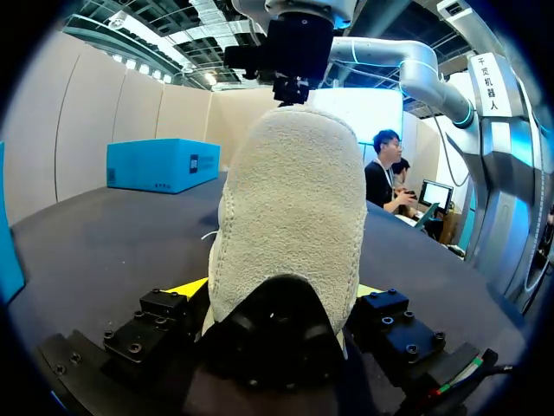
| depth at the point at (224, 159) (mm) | 2547 |
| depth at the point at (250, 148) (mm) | 76 |
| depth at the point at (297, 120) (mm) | 73 |
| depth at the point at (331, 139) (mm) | 73 |
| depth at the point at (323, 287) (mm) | 68 |
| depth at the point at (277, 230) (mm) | 71 |
